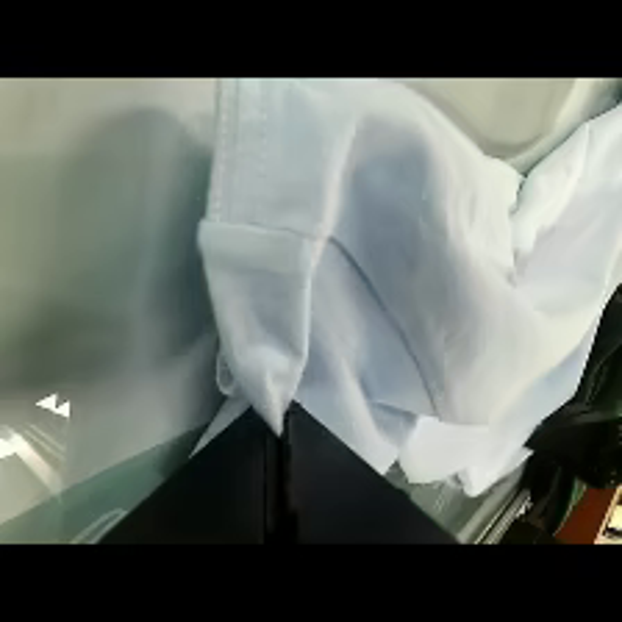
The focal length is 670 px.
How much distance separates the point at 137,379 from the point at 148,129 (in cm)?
6.3

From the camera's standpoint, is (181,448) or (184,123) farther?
(181,448)

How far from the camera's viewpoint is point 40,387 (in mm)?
147

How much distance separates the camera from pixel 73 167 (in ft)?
0.44

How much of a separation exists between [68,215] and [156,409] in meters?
0.07

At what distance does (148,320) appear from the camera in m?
0.17

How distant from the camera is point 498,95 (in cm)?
29.4

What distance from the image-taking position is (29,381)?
14.4cm

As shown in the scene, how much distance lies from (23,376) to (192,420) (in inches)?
2.52

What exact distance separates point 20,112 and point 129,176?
0.095 feet

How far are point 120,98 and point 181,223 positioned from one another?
36 mm

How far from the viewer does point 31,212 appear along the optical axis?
5.09 inches

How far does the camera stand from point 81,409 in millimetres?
159

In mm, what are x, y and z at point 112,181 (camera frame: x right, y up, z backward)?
(-38, 30, -142)

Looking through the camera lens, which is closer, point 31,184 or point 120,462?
point 31,184

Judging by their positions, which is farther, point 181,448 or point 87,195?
point 181,448

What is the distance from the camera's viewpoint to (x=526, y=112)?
1.080 feet

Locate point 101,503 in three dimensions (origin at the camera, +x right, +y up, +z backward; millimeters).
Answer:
(-50, -48, -177)

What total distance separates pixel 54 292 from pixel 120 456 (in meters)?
0.06

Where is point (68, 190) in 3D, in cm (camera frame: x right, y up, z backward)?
(-4.5, 2.6, -13.4)

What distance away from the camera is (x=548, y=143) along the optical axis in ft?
1.23
